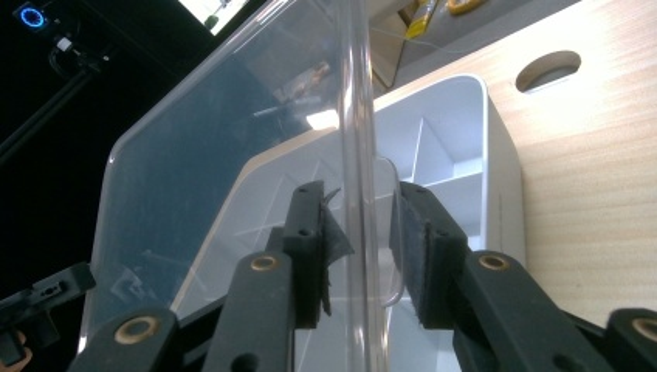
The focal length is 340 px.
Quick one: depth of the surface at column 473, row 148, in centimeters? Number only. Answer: 28.6
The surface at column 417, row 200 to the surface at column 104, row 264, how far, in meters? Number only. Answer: 0.306
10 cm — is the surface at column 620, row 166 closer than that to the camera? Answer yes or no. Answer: no
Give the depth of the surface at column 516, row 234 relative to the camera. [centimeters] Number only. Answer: 20.8
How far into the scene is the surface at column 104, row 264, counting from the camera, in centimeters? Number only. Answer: 29.3
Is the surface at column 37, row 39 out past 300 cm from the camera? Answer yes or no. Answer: no
